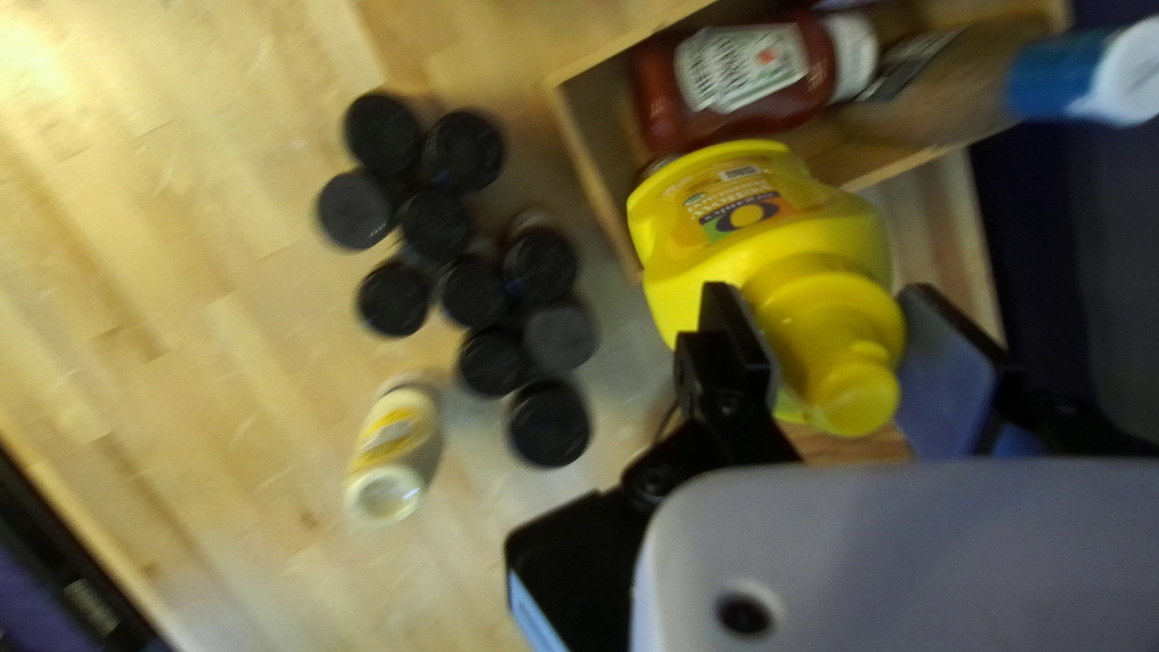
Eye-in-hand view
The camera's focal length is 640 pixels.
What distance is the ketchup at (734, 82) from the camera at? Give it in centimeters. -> The ketchup at (734, 82) sits about 39.6cm away.
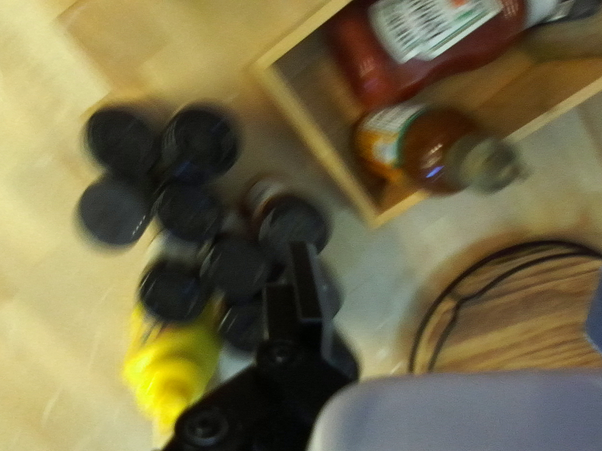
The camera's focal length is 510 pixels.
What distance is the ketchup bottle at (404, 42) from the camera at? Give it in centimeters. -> The ketchup bottle at (404, 42) sits about 33.2cm away.
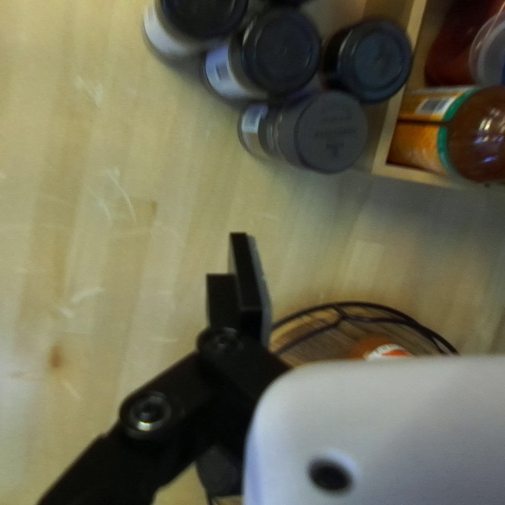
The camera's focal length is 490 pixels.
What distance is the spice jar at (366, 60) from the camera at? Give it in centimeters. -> The spice jar at (366, 60) sits about 26.1cm away.
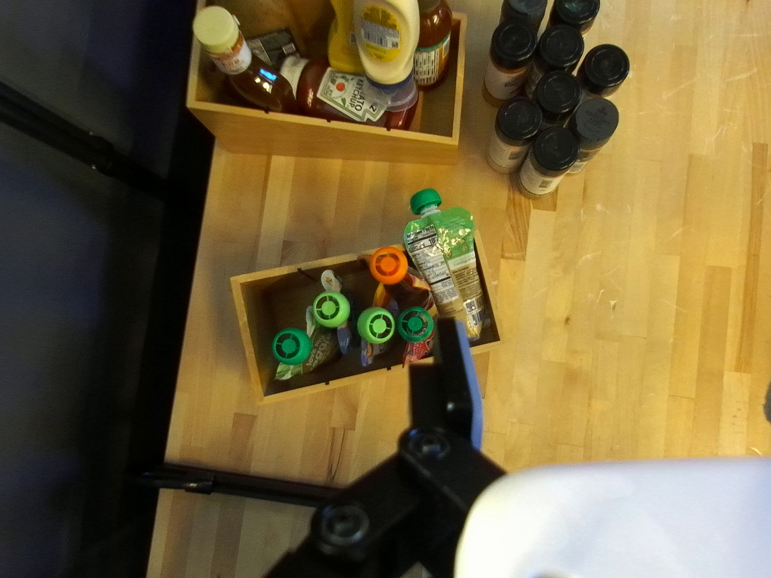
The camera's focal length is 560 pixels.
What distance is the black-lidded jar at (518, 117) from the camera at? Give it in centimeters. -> The black-lidded jar at (518, 117) sits about 54.7cm away.
